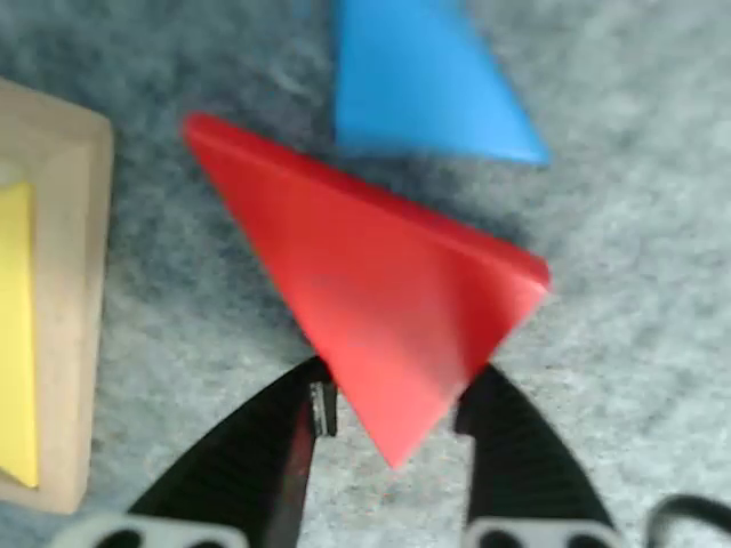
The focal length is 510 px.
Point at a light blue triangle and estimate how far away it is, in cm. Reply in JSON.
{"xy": [423, 86], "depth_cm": 8.1}
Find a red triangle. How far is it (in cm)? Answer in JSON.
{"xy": [377, 287], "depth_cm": 9.8}
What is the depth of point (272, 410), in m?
0.097
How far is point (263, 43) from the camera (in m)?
0.080
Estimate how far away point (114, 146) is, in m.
0.092
